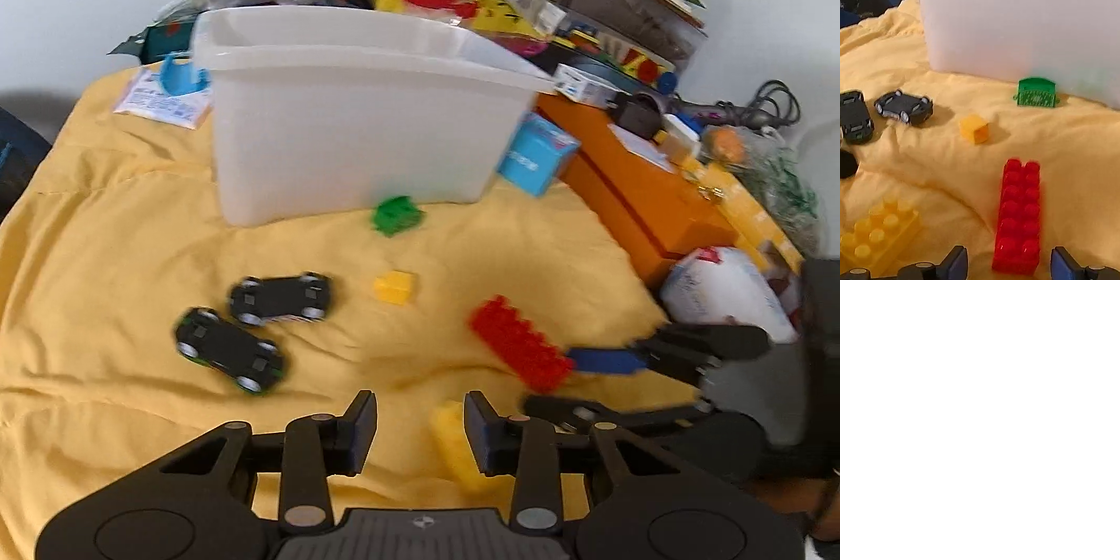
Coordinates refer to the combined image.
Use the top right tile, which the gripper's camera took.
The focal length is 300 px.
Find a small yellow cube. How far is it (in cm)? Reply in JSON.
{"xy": [975, 129], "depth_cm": 23.1}
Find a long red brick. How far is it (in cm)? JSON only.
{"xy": [1019, 217], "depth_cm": 16.9}
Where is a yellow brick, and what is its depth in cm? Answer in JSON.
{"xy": [879, 233], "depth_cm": 15.3}
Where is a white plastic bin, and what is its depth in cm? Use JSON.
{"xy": [1045, 18], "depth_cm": 23.2}
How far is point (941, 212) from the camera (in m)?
0.189
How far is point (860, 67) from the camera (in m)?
0.318
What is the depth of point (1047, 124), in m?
0.259
